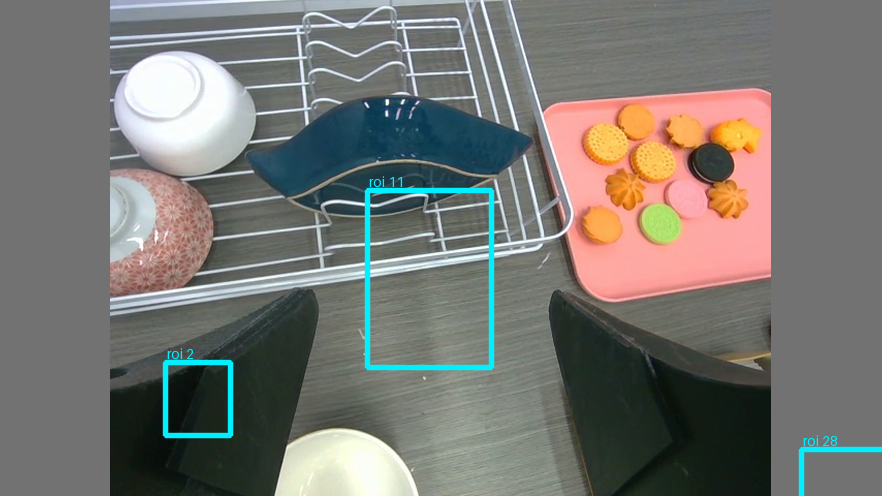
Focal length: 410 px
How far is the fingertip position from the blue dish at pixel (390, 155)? approx. 5.7 inches
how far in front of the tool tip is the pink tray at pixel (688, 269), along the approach approx. 6.4 inches
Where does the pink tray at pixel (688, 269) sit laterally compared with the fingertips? right: 10.1 inches
